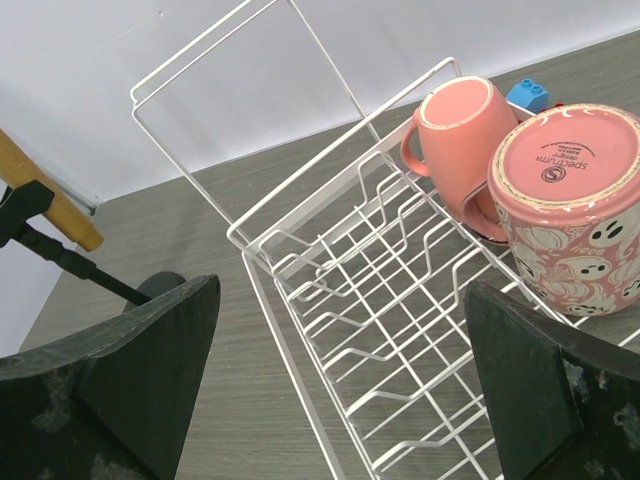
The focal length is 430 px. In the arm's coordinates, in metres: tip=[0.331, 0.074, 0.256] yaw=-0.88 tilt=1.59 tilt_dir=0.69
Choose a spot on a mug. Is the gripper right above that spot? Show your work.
Mug: at (464, 117)
Where the gripper would land: (497, 456)
Offset right in the picture ≈ 0.052 m (measured parallel to the ground, though from here the point appears left of the landing spot)
Offset up in the picture ≈ 0.182 m
Picture right, in the arm's axes = (cos(yaw), sin(yaw)) = (cos(-0.88), sin(-0.88)) = (0.637, -0.771)
Picture up, in the arm's axes = (-sin(yaw), cos(yaw)) = (0.771, 0.637)
Move = offset right · picture right + offset up · picture up = 0.052 · (0.637, -0.771) + 0.182 · (0.771, 0.637) = (0.173, 0.076) m
Target = tip + move = (0.331, 0.074) + (0.173, 0.076) = (0.504, 0.150) m
Distance to move = √(0.173² + 0.076²) = 0.189 m
Lined up (within 0.02 m)? 0.189 ≥ 0.02, so no
